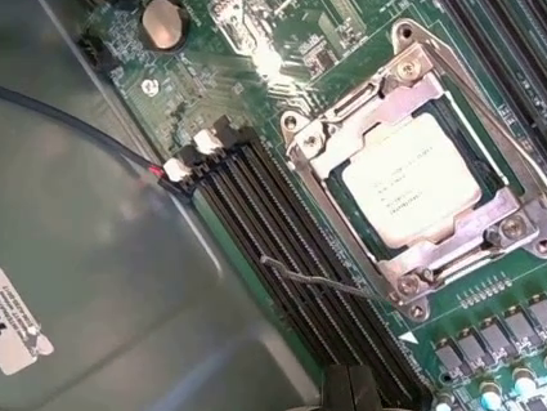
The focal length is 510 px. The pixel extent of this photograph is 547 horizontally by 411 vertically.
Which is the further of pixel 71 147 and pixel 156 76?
pixel 156 76

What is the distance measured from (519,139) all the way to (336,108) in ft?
0.225

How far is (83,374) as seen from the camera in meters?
0.155

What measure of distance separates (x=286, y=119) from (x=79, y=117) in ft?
0.287

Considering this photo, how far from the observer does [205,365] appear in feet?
0.643

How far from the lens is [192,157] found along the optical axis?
0.711 ft

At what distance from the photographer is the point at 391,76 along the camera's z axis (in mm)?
191

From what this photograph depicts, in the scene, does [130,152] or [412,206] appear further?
[130,152]

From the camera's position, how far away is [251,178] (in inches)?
8.78

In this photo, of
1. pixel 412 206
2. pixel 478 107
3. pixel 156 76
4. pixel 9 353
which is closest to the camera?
pixel 9 353

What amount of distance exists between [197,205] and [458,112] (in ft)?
0.403

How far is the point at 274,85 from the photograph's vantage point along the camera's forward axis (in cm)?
21.6

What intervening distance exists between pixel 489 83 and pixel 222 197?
0.397 feet

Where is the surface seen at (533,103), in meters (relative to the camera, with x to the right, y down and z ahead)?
(0.091, -0.036, 0.174)

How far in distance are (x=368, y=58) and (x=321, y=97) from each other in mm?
24

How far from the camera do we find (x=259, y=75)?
21.7 cm

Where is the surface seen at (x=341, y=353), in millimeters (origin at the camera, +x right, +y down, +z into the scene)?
(31, 68, 226)

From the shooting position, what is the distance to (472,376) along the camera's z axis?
204 millimetres

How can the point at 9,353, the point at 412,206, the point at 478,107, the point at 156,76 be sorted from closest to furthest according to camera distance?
the point at 9,353 → the point at 478,107 → the point at 412,206 → the point at 156,76

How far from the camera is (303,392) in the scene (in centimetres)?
23.5

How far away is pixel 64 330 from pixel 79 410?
25 mm

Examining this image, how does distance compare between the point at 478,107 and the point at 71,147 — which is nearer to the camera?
the point at 478,107

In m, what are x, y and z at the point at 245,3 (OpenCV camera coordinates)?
(-0.011, -0.082, 0.214)
